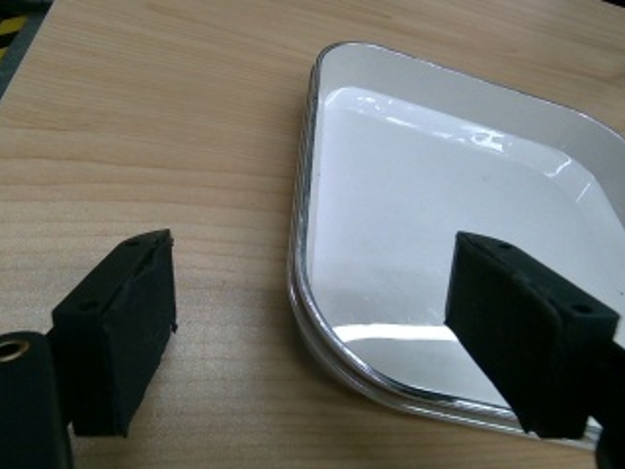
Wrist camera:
Point 217,186 or point 350,110, farther from camera?
1: point 217,186
2: point 350,110

2

Could you estimate how far point 333,442 is from the camera?
1: 10.5cm
2: 42.7cm
3: 5.2cm
4: 21.2cm

1

Point 399,202 is less than 6.3cm from camera, true?
1: No
2: Yes

1

Can you tell if point 372,339 is more than 20cm away from the camera?
1: No
2: Yes

1

